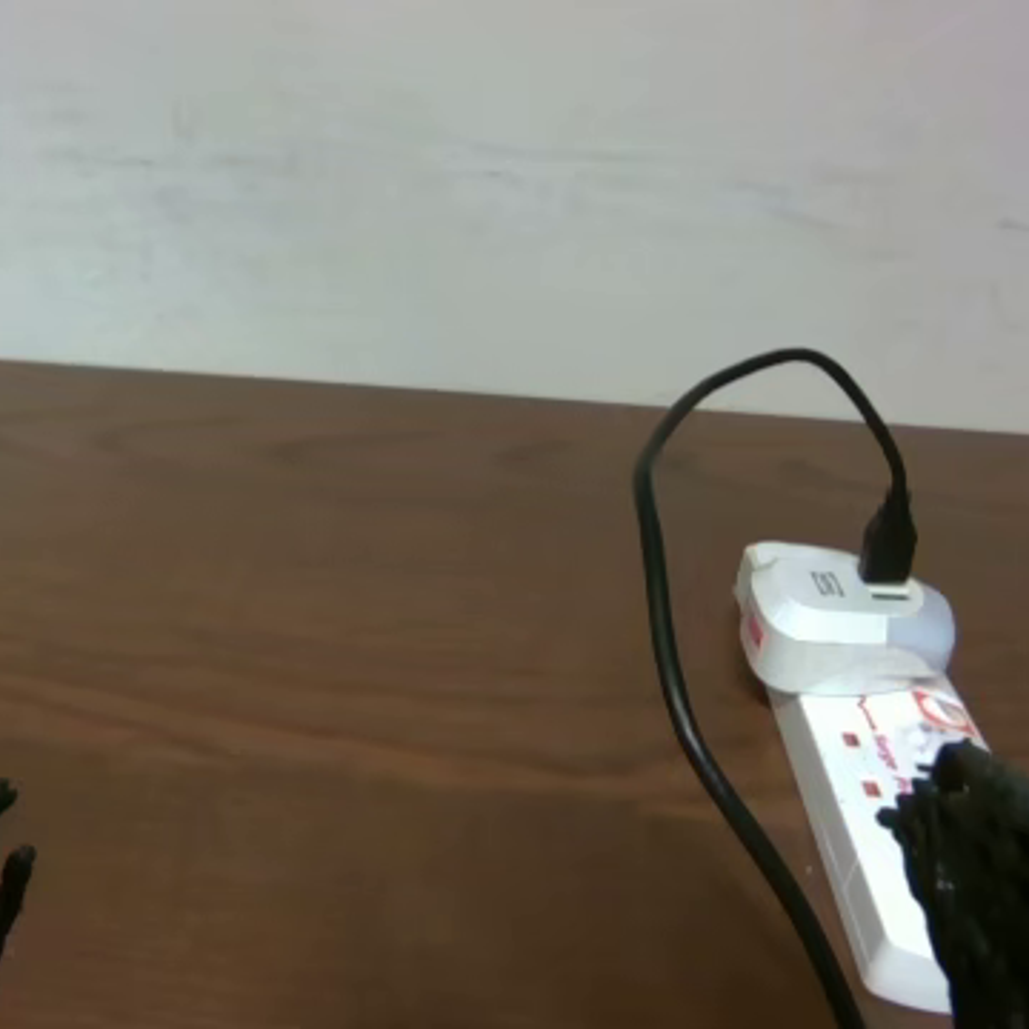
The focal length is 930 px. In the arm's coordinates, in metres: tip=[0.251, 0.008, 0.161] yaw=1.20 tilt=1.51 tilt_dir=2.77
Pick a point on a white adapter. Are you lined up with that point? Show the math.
White adapter: at (847, 641)
Where the gripper would land, going straight down: below the picture
Offset right in the picture ≈ 0.145 m
Offset up in the picture ≈ 0.193 m
Picture right, in the arm's axes = (cos(yaw), sin(yaw)) = (cos(1.20), sin(1.20)) = (0.362, 0.932)
Picture up, in the arm's axes = (-sin(yaw), cos(yaw)) = (-0.932, 0.362)
Move = offset right × picture right + offset up × picture up = 0.145 × (0.362, 0.932) + 0.193 × (-0.932, 0.362) = (-0.127, 0.205) m
Target = tip + move = (0.251, 0.008) + (-0.127, 0.205) = (0.124, 0.213) m
Distance to move = √((-0.127)² + 0.205²) = 0.241 m
Lined up (within 0.02 m)? 0.241 ≥ 0.02, so no
